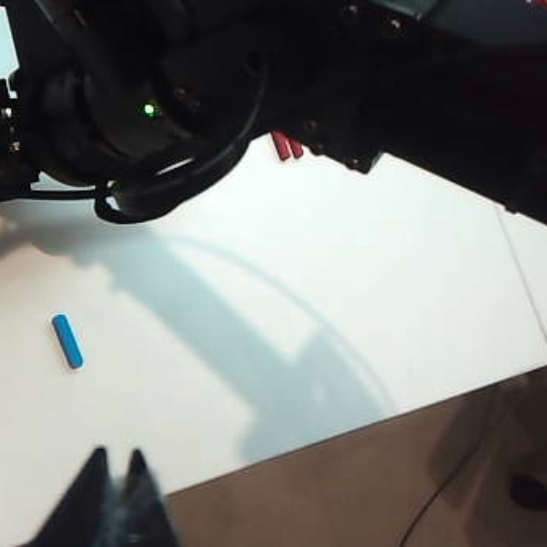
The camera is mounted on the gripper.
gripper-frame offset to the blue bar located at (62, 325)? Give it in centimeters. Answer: Left by 6.6 cm, down by 19.6 cm and forward by 26.3 cm.
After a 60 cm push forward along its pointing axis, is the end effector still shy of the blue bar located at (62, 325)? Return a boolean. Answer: False
